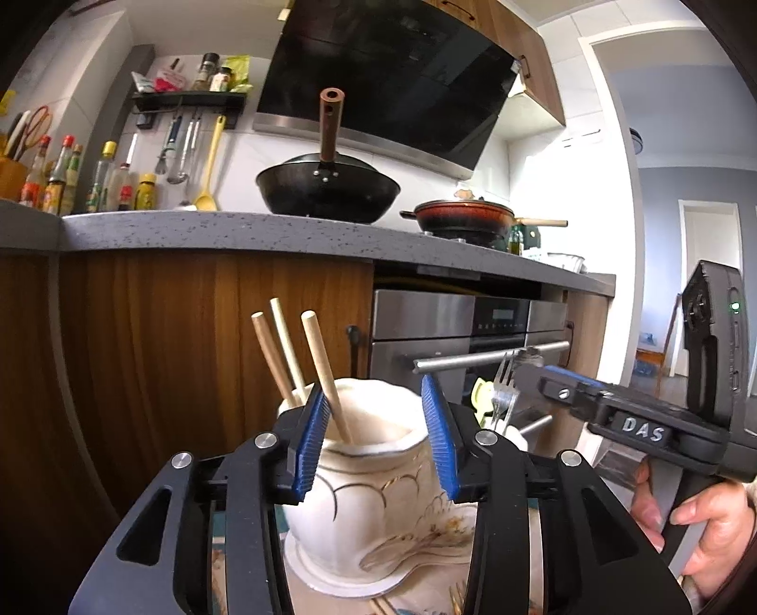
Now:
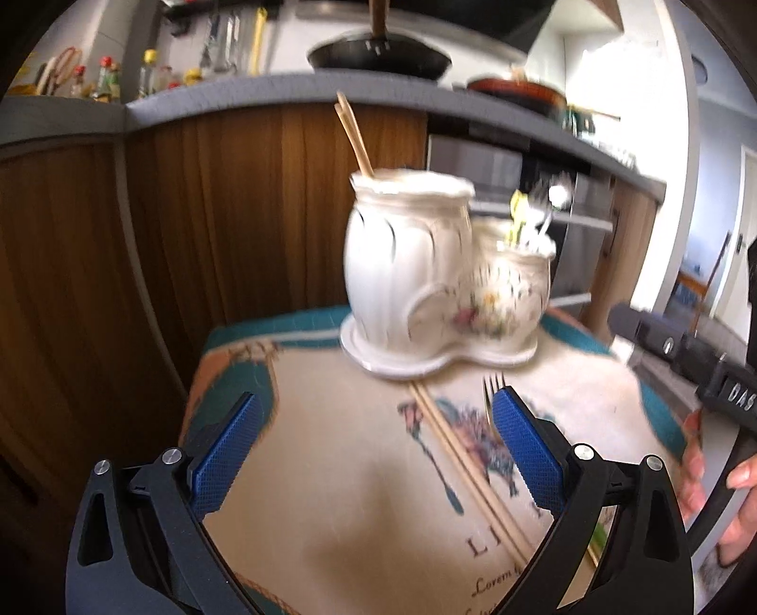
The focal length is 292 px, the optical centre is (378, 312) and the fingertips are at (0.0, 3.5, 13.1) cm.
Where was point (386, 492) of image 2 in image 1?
out of view
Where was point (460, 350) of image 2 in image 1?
[422, 559]
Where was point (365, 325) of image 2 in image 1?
[312, 556]
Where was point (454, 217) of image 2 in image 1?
[404, 466]
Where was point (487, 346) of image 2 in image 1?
[453, 553]
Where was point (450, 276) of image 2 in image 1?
[405, 525]
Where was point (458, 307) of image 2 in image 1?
[417, 541]
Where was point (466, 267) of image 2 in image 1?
[425, 504]
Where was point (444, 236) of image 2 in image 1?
[397, 488]
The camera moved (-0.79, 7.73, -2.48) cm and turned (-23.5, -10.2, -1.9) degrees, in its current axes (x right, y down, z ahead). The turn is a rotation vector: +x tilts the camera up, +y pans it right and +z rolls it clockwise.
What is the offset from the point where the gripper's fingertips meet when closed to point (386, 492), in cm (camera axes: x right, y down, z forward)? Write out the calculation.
Match in image 1: out of view, so can't triangulate
Estimated depth ≈ 15.0 cm
Right of the camera ≈ 0.5 cm
Down from the camera ≈ 10.7 cm
From the fingertips = (right, down, depth) - fingertips = (0.5, 10.7, 15.0) - (0.0, 3.5, 13.1) = (0.5, 7.2, 1.9) cm
Is that point where the fingertips would close? no
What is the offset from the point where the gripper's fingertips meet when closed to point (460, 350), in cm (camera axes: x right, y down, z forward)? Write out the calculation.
Match in image 1: (422, 559)
Lens distortion: too large to triangulate
Estimated depth ≈ 23.4 cm
Right of the camera ≈ 6.8 cm
Down from the camera ≈ 3.1 cm
From the fingertips = (right, down, depth) - fingertips = (6.8, 3.1, 23.4) - (0.0, 3.5, 13.1) = (6.8, -0.4, 10.3) cm
Is that point where the fingertips would close? no
